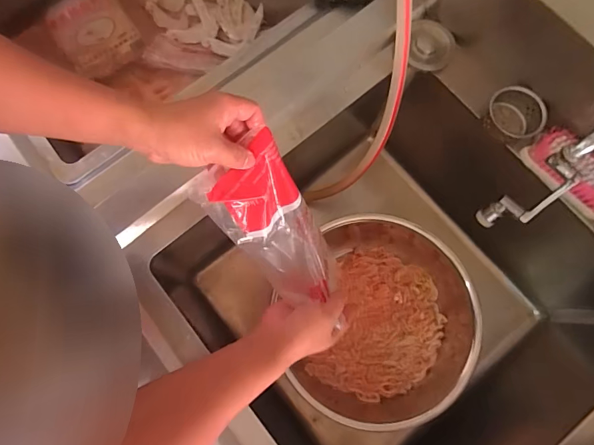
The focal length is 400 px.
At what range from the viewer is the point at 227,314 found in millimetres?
814

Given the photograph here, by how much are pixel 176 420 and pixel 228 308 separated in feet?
1.474

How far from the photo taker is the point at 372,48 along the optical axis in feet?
1.999

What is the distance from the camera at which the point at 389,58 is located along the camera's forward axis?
2.010 feet

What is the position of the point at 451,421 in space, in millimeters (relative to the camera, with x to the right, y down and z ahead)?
(312, 407, 859)

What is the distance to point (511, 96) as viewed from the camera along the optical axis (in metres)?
0.589

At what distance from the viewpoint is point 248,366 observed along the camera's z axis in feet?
1.374

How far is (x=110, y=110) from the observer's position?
1.105ft

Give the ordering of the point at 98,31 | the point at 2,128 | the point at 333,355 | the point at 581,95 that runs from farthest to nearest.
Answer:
the point at 98,31
the point at 333,355
the point at 581,95
the point at 2,128

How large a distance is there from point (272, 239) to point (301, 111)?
0.220m

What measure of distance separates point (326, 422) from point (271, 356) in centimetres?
42.4

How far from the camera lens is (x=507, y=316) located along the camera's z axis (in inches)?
32.13

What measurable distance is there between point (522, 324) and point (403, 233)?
10.90 inches

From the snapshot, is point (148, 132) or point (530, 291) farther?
point (530, 291)

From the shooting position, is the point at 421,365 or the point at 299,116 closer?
the point at 299,116

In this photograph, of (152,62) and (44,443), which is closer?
(44,443)

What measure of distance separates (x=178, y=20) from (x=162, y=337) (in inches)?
28.19

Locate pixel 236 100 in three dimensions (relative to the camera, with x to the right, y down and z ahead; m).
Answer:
(-0.061, -0.122, 0.398)

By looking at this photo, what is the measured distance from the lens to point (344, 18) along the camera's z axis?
0.625 m

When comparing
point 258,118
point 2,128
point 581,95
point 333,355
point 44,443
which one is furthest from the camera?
point 333,355

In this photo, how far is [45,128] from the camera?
0.340 meters

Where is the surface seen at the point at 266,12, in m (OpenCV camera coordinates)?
(-0.070, -0.473, 0.896)

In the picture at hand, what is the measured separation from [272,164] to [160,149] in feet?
0.404
